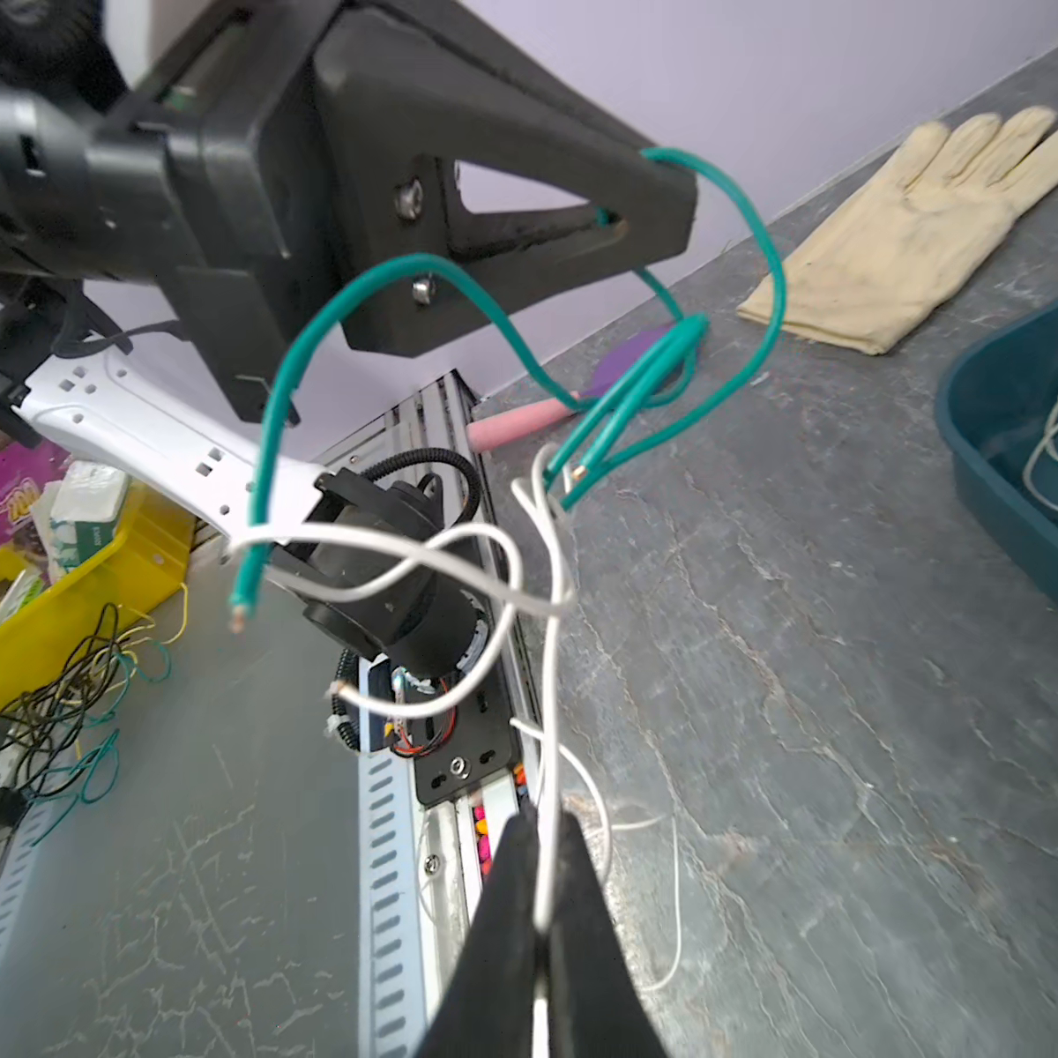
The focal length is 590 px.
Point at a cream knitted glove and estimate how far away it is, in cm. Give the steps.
Pixel: (912, 233)
Endpoints: (807, 337), (1040, 107)
Apparent size = √((1040 − 807)² + (337 − 107)²) = 327 px
Physical size ≈ 24.9 cm
Distance from the camera = focal length × physical size ÷ apparent size = 590 × 24.9 ÷ 327 = 44.9 cm
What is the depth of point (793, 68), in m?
0.518
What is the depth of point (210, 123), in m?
0.096
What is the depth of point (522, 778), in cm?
35.2
